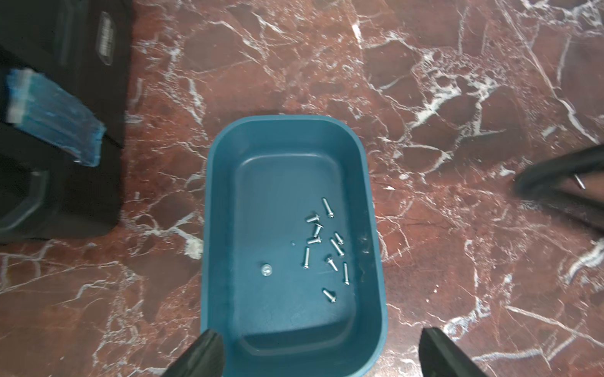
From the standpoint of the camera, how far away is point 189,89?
14.35 inches

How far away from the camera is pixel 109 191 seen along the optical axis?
0.29m

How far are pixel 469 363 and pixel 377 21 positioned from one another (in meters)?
0.47

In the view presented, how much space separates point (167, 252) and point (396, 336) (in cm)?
27.6

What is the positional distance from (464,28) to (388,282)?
1.390ft

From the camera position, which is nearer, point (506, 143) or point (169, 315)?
point (169, 315)

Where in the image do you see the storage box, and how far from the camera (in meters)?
[272,186], 0.326 meters

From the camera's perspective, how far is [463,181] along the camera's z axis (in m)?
0.35

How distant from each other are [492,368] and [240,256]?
12.48 inches

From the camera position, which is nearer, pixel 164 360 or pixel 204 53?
pixel 164 360

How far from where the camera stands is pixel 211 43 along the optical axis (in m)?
0.39

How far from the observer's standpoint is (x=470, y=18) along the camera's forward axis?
436 mm

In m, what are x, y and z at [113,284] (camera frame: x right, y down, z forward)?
(-0.201, 0.097, 0.290)

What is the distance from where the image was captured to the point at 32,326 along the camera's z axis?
0.28 metres

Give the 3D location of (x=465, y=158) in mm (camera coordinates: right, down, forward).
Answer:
(238, -40, 356)

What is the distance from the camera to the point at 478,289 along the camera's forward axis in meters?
0.30

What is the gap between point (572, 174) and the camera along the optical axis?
5.95 inches

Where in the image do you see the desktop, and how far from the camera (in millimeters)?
(471, 83), 395 millimeters

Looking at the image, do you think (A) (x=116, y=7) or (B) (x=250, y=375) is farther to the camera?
(A) (x=116, y=7)
